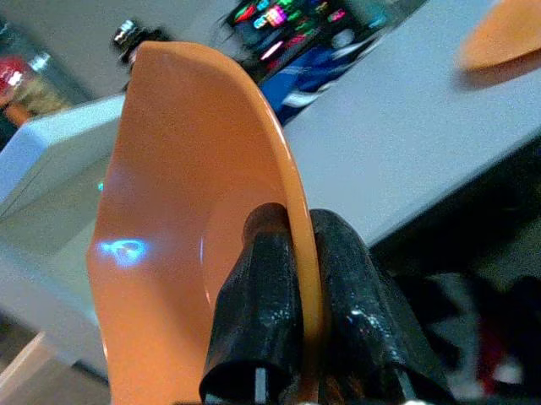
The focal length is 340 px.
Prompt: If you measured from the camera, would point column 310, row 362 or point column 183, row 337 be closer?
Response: point column 310, row 362

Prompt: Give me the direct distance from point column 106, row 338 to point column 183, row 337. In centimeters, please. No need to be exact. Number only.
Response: 5

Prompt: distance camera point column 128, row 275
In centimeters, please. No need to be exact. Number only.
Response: 19

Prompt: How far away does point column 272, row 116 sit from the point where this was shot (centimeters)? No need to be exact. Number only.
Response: 8

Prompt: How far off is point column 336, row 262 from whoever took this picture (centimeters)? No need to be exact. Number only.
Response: 6

